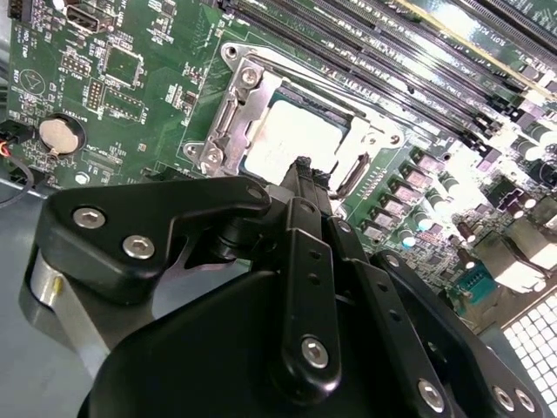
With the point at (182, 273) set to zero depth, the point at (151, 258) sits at -25 millimeters.
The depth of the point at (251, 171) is 188 millimeters.
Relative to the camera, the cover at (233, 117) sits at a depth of 173 millimeters.
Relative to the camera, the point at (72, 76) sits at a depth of 170 millimeters.
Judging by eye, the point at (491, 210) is 206 millimeters from the camera.
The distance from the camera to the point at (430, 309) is 101 millimeters.
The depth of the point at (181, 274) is 96 millimeters.
